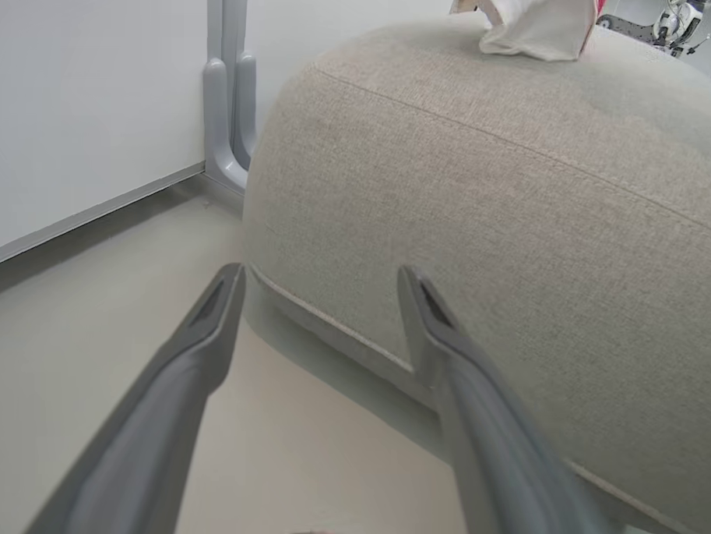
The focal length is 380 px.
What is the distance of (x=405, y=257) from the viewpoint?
301 mm

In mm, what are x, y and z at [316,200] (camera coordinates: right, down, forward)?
(-32, -56, 314)

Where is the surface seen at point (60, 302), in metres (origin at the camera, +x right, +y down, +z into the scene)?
(-0.368, 0.045, 0.430)

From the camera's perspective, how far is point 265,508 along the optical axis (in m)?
0.346

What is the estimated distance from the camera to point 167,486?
58 mm

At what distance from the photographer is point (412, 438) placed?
0.438 m

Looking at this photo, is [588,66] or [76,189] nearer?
[588,66]

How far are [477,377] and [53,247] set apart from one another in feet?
2.009

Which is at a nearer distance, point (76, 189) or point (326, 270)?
point (326, 270)

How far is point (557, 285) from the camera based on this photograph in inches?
10.46

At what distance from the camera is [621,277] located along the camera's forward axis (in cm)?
25.2

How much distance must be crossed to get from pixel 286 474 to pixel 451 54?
1.351 ft

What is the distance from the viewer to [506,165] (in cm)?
26.3

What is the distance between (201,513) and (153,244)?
0.373 m

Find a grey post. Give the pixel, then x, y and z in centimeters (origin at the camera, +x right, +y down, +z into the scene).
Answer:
(224, 104), at (-20.0, -25.2, 55.7)

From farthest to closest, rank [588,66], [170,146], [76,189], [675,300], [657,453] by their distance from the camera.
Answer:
1. [170,146]
2. [76,189]
3. [588,66]
4. [657,453]
5. [675,300]

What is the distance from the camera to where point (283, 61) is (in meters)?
0.655

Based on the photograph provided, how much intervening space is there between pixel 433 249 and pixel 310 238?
0.357ft
